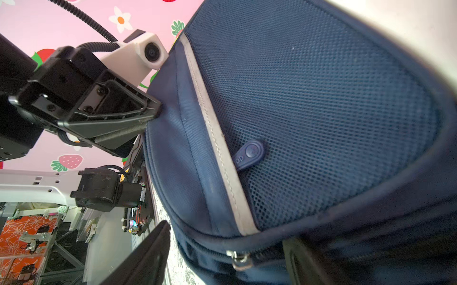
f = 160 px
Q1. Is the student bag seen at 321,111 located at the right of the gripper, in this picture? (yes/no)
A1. yes

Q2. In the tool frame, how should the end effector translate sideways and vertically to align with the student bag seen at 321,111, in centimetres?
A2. right 5, up 6

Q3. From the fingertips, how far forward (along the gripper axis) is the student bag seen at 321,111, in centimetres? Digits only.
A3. 1

